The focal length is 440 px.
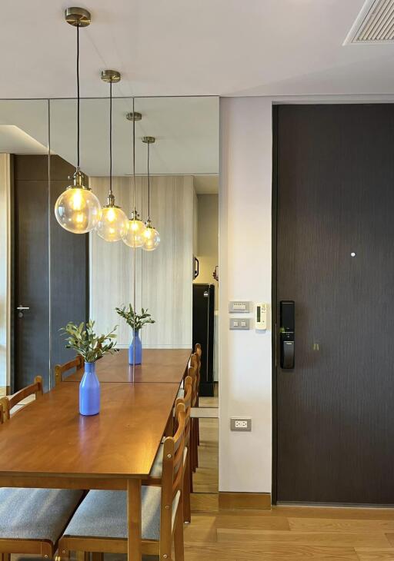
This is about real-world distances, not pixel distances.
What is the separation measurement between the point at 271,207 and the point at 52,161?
4.73ft

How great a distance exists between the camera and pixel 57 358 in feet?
9.52

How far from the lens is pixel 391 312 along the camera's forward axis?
2.77 metres

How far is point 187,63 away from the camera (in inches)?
89.1

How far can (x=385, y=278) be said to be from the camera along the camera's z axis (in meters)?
2.77

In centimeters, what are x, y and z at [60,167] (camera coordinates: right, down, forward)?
(-89, -73, 287)

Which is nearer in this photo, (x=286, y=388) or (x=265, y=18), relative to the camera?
(x=265, y=18)

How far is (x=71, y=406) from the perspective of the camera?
2.09 metres

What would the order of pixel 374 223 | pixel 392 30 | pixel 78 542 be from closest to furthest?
pixel 78 542
pixel 392 30
pixel 374 223

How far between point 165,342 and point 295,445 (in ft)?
3.45

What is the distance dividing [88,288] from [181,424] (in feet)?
4.77

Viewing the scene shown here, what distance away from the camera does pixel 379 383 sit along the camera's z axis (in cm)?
276

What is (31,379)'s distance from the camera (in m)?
2.91

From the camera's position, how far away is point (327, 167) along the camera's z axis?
9.12 feet

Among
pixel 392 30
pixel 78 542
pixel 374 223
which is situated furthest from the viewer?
pixel 374 223

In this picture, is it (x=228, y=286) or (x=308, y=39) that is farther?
(x=228, y=286)

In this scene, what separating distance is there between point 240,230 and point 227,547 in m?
1.79

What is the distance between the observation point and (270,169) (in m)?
2.73

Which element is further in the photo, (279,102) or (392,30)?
(279,102)

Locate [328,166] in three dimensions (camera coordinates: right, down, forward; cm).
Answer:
(83, -72, 278)

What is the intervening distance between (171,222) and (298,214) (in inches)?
32.2

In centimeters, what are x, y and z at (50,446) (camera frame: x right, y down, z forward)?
(-54, 61, 161)

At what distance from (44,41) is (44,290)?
1491mm
